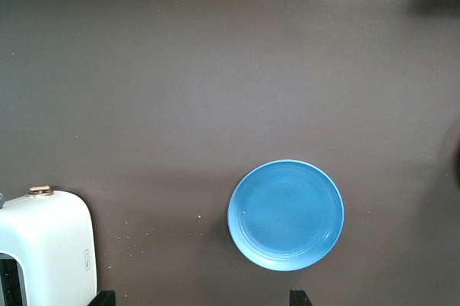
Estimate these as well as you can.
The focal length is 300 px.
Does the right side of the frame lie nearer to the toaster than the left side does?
no
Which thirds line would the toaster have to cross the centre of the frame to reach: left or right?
right
